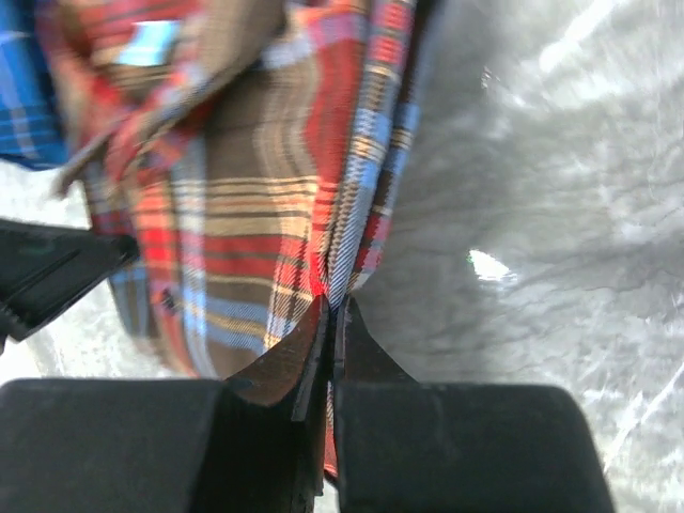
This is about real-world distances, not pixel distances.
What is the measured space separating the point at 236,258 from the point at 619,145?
15.9 cm

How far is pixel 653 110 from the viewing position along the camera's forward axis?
0.435 feet

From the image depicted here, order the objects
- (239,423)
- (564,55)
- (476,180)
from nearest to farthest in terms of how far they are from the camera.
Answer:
(239,423) < (564,55) < (476,180)

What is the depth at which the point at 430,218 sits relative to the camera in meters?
0.18

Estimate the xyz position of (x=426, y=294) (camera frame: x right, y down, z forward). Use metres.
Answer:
(0.036, 0.019, 0.198)

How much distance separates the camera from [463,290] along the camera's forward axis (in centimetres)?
18.7

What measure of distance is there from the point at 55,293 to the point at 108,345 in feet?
0.57

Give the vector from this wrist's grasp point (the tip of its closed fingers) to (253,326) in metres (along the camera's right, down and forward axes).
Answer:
(-0.040, 0.015, 0.047)

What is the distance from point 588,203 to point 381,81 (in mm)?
86

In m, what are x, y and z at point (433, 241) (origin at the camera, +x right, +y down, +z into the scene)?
(0.037, -0.006, 0.187)

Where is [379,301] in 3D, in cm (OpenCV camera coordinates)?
(1.5, 2.4, 21.3)

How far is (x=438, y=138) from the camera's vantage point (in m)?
0.17

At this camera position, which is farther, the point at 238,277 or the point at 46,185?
the point at 46,185

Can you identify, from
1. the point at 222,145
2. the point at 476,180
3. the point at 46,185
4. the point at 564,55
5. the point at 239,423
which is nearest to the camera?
the point at 239,423

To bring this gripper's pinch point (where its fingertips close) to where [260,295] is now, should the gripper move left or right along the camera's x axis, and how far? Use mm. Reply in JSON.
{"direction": "left", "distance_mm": 36}

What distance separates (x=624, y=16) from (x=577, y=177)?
0.168 feet

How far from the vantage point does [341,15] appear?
146 millimetres

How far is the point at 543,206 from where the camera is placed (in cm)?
15.9

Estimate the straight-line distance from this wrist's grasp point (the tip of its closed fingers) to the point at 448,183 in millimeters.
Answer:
72

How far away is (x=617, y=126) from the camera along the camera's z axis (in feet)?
0.46

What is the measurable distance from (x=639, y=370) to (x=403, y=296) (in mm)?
99

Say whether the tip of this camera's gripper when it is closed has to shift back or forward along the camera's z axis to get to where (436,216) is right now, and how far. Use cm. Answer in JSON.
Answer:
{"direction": "forward", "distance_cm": 3.4}

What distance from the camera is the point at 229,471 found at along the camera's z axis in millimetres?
37

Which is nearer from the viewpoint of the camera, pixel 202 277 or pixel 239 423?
pixel 239 423

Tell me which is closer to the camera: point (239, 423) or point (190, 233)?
point (239, 423)

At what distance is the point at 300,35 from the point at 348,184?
0.218ft

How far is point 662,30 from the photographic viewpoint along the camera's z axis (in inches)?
4.96
